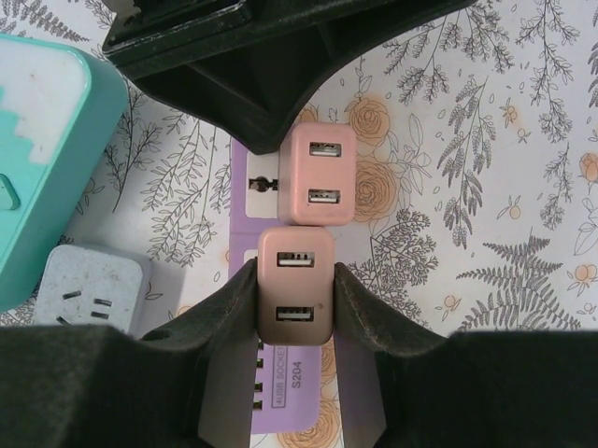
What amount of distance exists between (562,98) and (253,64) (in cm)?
23.0

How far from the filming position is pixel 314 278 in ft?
0.411

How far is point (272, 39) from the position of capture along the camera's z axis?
0.364 ft

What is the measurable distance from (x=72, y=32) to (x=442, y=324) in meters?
0.274

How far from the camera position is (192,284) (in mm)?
209

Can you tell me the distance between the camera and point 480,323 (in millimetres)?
239

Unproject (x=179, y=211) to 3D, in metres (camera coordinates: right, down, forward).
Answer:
(-0.068, -0.006, 0.207)

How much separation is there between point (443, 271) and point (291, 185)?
140mm

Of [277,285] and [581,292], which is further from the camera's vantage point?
[581,292]

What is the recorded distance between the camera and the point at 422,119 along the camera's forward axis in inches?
9.02

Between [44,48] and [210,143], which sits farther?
[210,143]

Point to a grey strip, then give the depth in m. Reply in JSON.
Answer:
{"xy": [94, 285], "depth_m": 0.175}

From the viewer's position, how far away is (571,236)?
9.79 inches

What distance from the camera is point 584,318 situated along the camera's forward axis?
9.93 inches

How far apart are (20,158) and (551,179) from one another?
0.302 metres

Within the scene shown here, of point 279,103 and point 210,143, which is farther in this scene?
point 210,143

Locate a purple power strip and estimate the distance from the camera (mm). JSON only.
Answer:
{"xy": [297, 397], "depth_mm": 188}

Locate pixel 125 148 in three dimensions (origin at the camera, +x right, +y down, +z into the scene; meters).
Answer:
(-0.096, -0.041, 0.201)

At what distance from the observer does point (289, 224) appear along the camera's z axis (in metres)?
0.152

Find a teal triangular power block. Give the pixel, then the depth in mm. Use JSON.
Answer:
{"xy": [47, 159], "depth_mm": 154}
